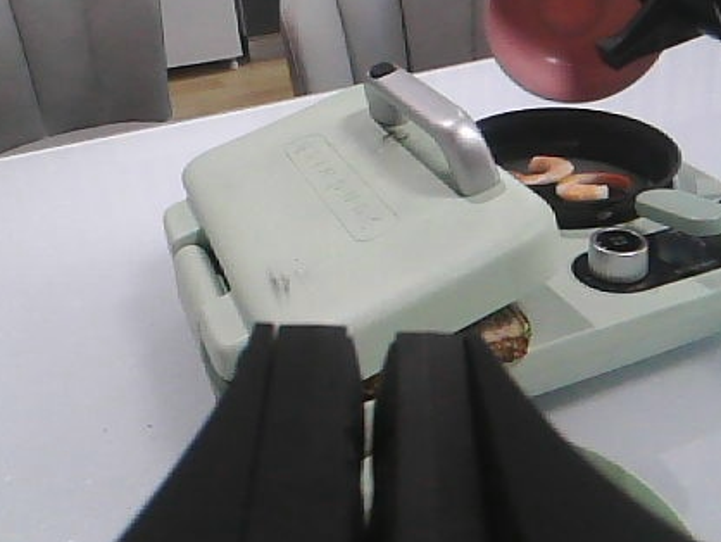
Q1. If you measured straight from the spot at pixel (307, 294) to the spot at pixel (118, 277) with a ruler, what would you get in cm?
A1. 28.0

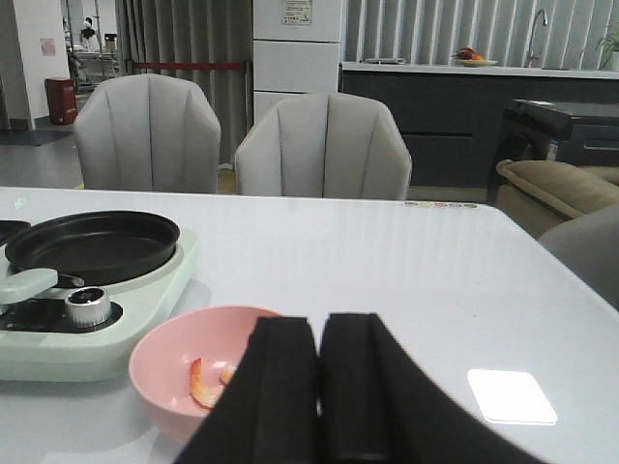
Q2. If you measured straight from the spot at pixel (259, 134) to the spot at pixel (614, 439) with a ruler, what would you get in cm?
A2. 109.8

